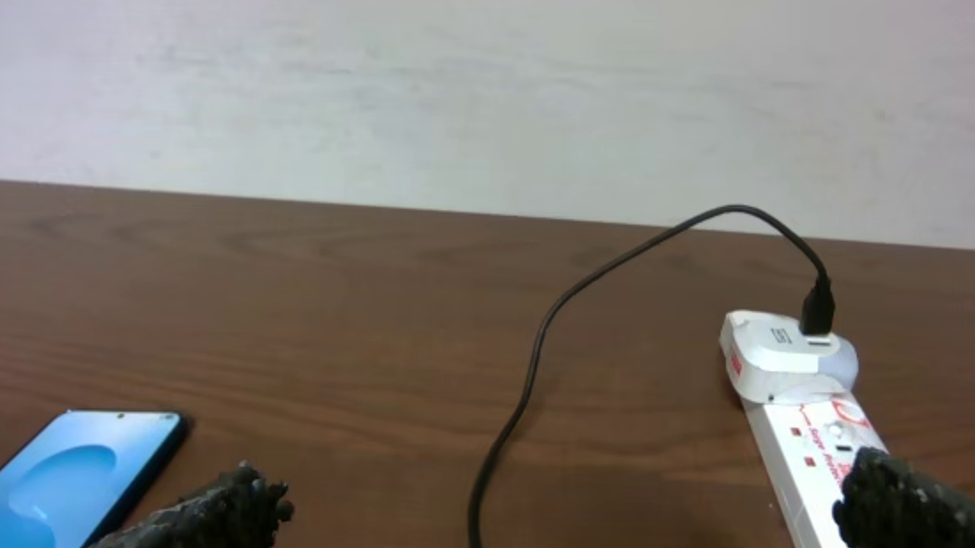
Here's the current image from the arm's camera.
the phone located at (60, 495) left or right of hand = Left
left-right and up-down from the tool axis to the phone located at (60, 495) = Left 237 mm, down 130 mm
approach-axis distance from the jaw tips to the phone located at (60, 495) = 141 mm
